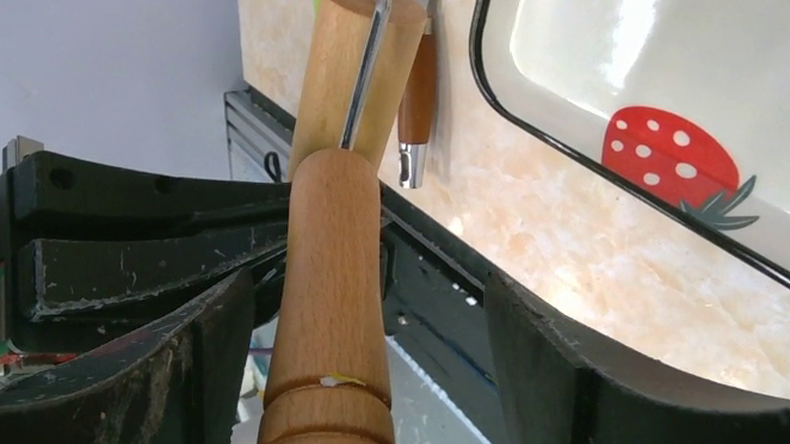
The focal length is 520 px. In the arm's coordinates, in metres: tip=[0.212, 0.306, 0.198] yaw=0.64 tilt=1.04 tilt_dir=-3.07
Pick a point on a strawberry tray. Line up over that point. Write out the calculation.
Strawberry tray: pixel (679, 37)
Where the gripper would land: (679, 172)
Error right in the picture ≈ -0.012 m
Error up in the picture ≈ 0.061 m
Picture right, in the arm's axes = (cos(yaw), sin(yaw)) = (cos(0.64), sin(0.64)) = (0.802, 0.597)
Picture up, in the arm's axes = (-sin(yaw), cos(yaw)) = (-0.597, 0.802)
Move = error right × picture right + error up × picture up = -0.012 × (0.802, 0.597) + 0.061 × (-0.597, 0.802) = (-0.046, 0.042) m
New position = tip + move = (0.212, 0.306) + (-0.046, 0.042) = (0.166, 0.348) m
Distance to move = √((-0.046)² + 0.042²) = 0.062 m
Lined up already (within 0.02 m)? 0.062 ≥ 0.02, so no
